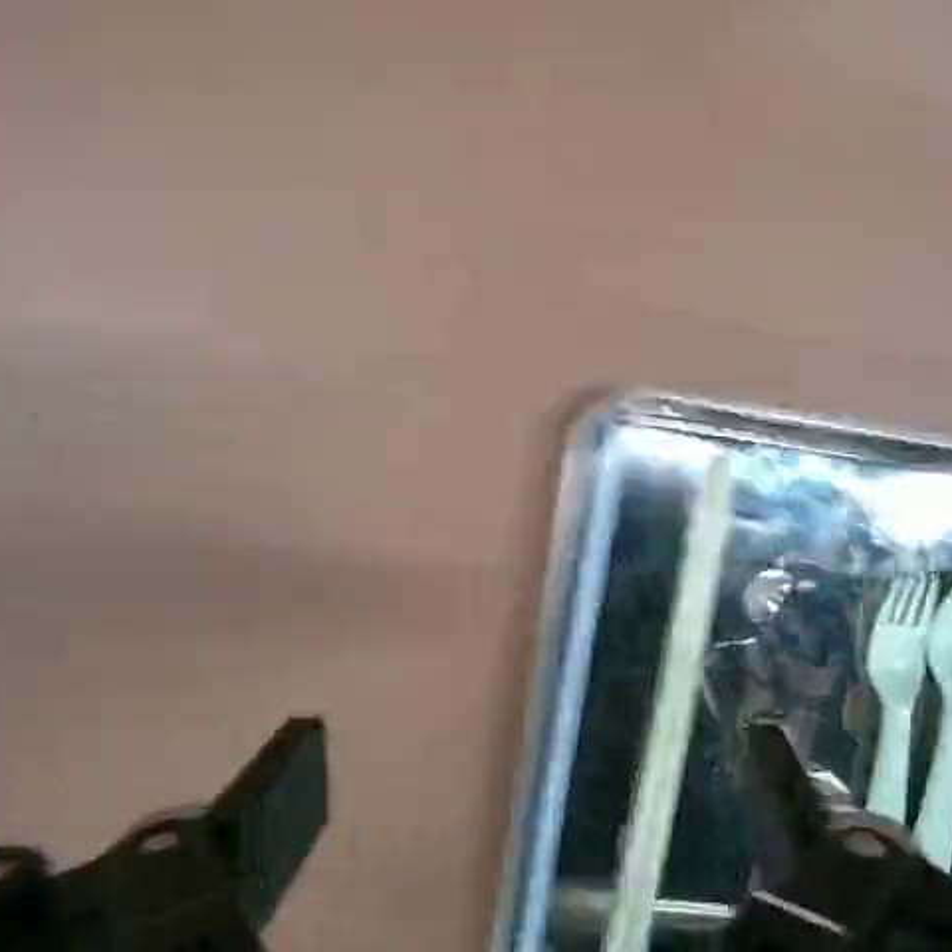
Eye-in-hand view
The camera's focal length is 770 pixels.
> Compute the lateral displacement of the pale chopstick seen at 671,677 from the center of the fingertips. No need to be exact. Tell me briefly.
Around 4 cm right.
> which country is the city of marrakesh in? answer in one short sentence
marrakesh is in morocco.
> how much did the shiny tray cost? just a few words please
can't tell from the photo
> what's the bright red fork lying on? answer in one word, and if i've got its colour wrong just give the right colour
pale
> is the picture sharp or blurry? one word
blurry
